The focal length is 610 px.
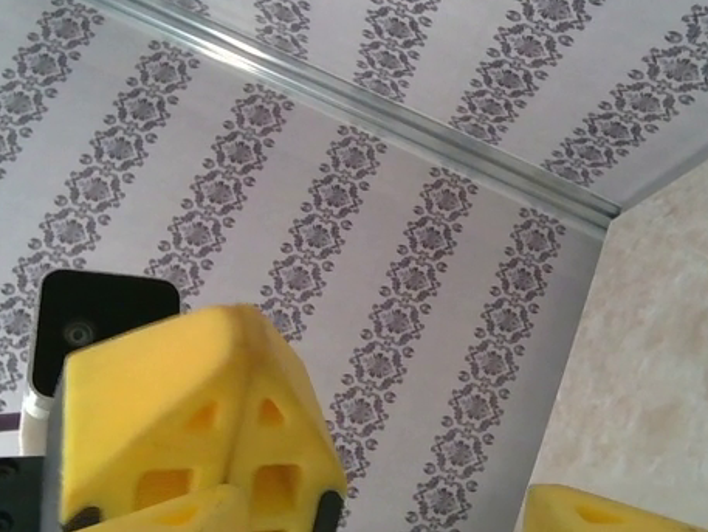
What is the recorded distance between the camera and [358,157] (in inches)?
32.15

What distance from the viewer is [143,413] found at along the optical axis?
10.3 cm

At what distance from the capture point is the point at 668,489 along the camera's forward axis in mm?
430

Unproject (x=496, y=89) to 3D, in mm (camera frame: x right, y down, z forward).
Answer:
(164, -203, 699)

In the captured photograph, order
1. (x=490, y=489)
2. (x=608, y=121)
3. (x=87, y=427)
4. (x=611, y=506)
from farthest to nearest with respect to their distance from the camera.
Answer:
(x=490, y=489) → (x=608, y=121) → (x=87, y=427) → (x=611, y=506)

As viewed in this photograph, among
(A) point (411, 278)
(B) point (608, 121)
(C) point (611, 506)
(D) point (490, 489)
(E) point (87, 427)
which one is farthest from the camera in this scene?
(A) point (411, 278)

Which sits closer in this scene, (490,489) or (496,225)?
(490,489)

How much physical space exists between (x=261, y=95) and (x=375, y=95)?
153 mm

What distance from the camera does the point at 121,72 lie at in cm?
81.2

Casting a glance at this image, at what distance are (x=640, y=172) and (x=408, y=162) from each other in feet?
0.959

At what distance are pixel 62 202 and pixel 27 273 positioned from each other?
0.096 m

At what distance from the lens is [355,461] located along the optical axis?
717 mm

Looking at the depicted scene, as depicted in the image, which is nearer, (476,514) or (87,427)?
(87,427)

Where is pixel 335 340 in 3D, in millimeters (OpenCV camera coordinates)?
(-22, 92, 752)

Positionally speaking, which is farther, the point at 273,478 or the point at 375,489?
the point at 375,489

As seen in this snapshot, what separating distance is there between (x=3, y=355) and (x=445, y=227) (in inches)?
21.72

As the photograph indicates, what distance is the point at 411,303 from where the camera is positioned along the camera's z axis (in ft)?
2.538

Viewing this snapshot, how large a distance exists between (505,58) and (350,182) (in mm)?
255

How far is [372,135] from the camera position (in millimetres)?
826

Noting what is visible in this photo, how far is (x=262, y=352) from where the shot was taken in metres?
0.106

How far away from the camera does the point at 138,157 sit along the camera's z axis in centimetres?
78.6

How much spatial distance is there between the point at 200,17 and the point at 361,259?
1.255 ft

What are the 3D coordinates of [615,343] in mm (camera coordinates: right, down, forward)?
(269, 80, 610)
